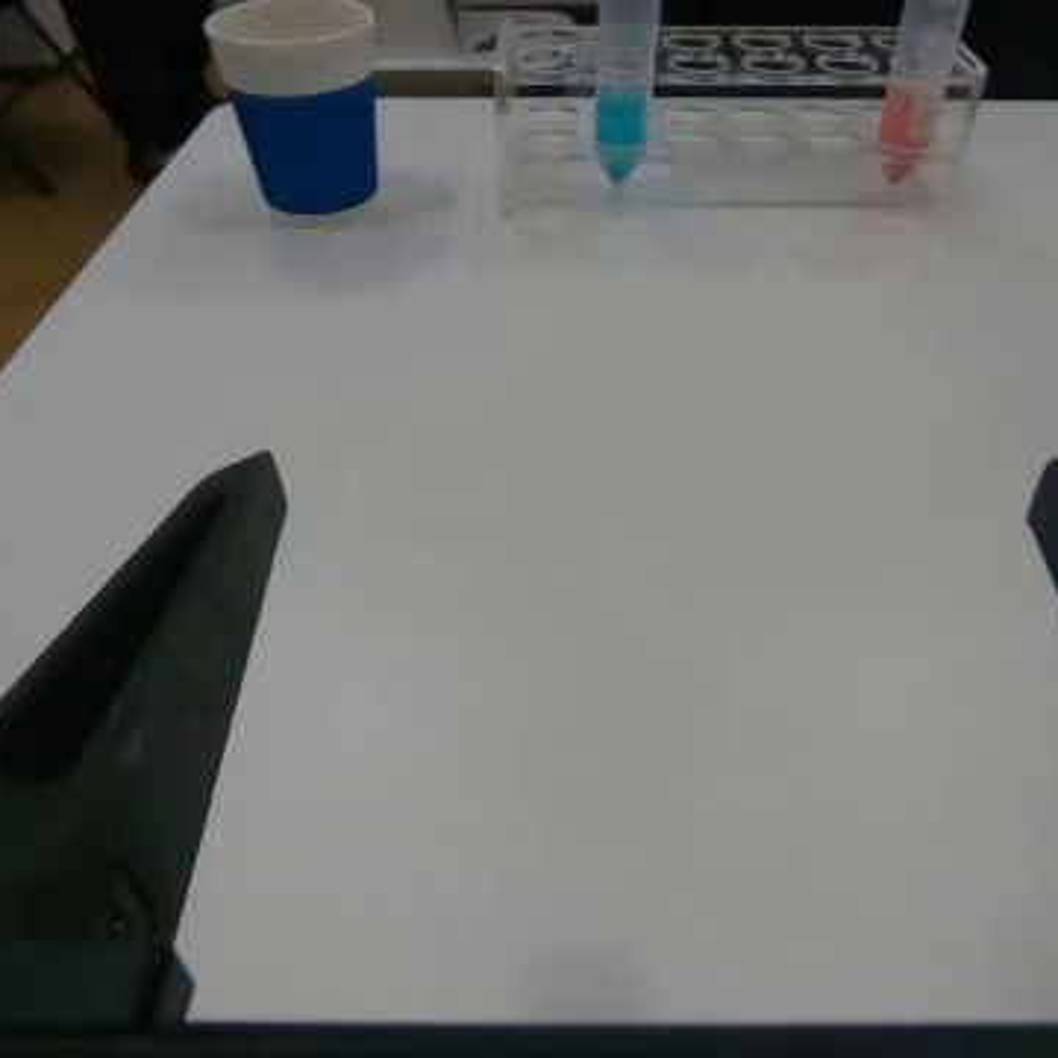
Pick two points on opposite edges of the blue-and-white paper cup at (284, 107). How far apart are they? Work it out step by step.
True size ≈ 6.3 cm
Opposite edges: (236, 109), (374, 104)
Apparent size = sqrt((374 - 236)^2 + (109 - 104)^2) = 138 px
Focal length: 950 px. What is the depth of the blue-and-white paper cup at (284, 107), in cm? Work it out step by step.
Depth = focal length * true size / apparent size = 950 * 6.3 / 138 = 43.4 cm
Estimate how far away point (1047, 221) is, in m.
0.490
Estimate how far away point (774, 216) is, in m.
0.491
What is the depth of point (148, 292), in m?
0.432
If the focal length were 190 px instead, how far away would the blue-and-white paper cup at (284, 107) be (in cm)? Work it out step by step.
Depth = focal length * true size / apparent size = 190 * 6.3 / 138 = 8.7 cm
